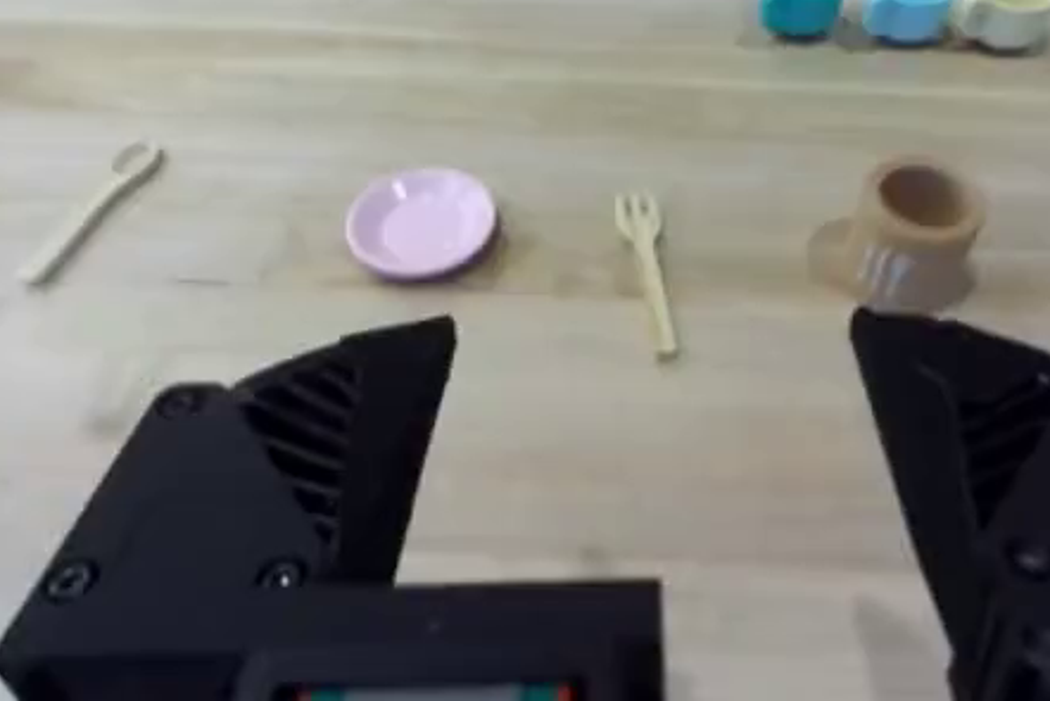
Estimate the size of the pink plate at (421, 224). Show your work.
Real size ≈ 7.9 cm
Edges: (348, 224), (495, 224)
Size in the image = 495 - 348 = 147 px
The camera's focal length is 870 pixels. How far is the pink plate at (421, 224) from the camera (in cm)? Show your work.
Depth = focal length · real size / size in the image = 870 · 7.9 / 147 = 46.8 cm
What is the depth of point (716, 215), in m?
0.49
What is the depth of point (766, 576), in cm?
35.4
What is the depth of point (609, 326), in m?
0.44
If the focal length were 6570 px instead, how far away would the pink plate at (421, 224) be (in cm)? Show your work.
Depth = focal length · real size / size in the image = 6570 · 7.9 / 147 = 353.1 cm
